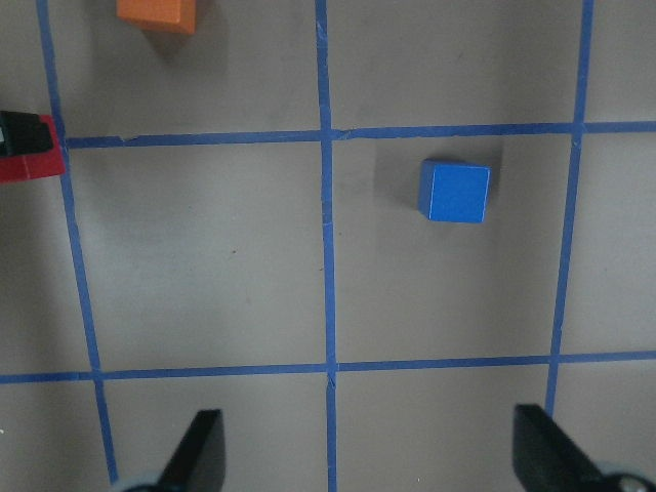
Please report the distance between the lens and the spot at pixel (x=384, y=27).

16.7 inches

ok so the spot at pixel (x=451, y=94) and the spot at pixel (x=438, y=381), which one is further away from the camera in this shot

the spot at pixel (x=438, y=381)

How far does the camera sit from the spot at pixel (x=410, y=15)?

16.6 inches

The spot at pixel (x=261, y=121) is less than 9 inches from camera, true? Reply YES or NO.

NO

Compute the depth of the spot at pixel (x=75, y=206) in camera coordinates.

18.0 inches

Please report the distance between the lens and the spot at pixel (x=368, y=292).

19.1 inches

